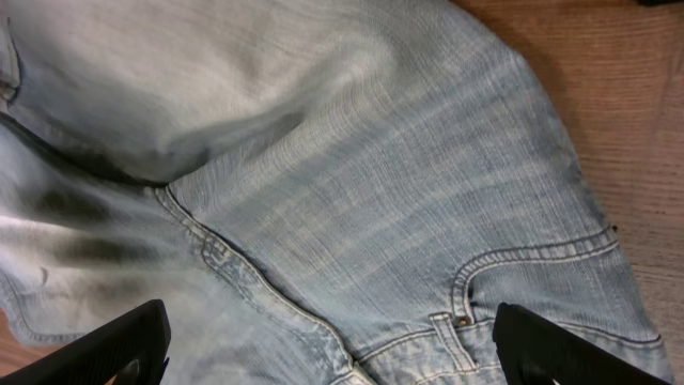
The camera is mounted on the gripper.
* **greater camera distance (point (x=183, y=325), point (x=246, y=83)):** Point (x=183, y=325).
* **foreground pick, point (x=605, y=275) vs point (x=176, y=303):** Point (x=605, y=275).
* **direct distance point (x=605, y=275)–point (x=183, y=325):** 318 mm.
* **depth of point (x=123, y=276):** 309 mm.
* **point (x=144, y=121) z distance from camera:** 264 mm.
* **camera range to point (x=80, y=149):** 296 mm.
